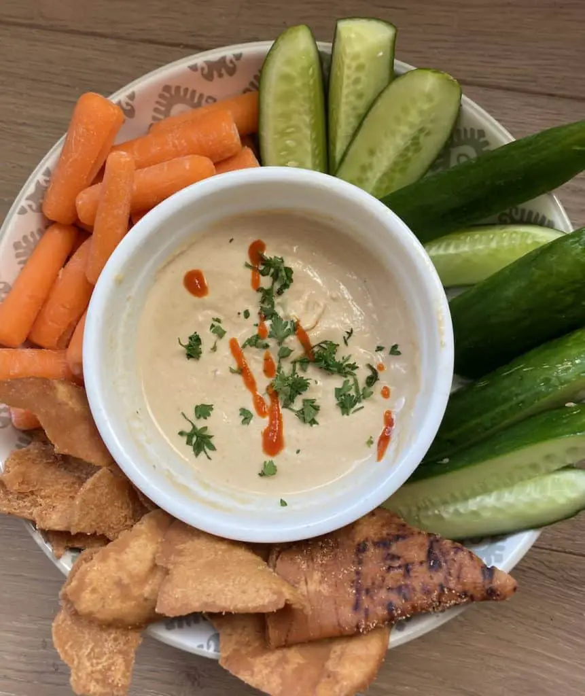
From the viewpoint of this shot, is the chopped parsley garnish at (x=198, y=438) under 20 cm away?
nope
What is the distance between the camera and the bowl rim, in centimeters? Reply in plain English.
About 32.7 cm.
In this picture, how far from the camera is the toasted pita bread wedge at (x=377, y=580), in centimeters? Reply in plain English.
Close to 31.7 cm.
Tell me the distance from the viewpoint to the orange carrot stick at (x=151, y=185). I need it in centimeters. Reply in plain English.
34.1 cm from the camera.
The white ramekin: more than 50 cm from the lens or not?
nope
i need the depth for pixel (x=54, y=116)
I need it in centimeters. Reply in plain English.
37.6 cm or so.
What's the distance from my viewpoint to the sliced cucumber wedge at (x=357, y=78), in centimeters? Reply in plain English.
It's roughly 34.0 cm from the lens.
